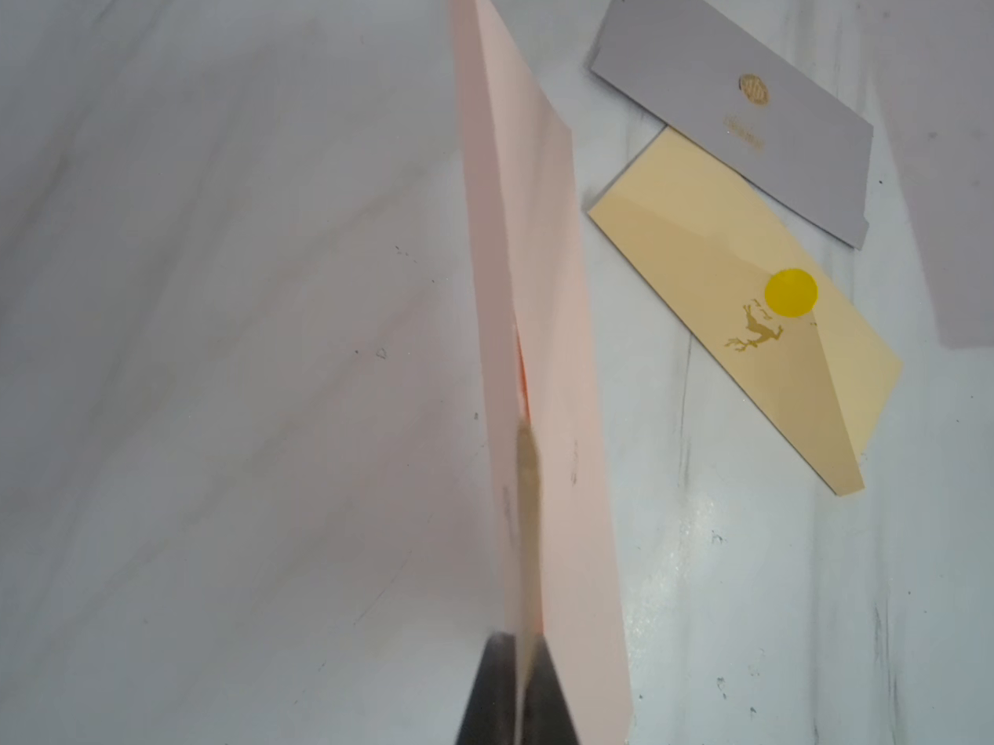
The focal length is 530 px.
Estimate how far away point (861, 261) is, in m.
0.369
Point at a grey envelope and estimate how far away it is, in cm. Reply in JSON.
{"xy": [737, 97], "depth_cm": 35.8}
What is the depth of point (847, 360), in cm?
34.5
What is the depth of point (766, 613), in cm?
28.7
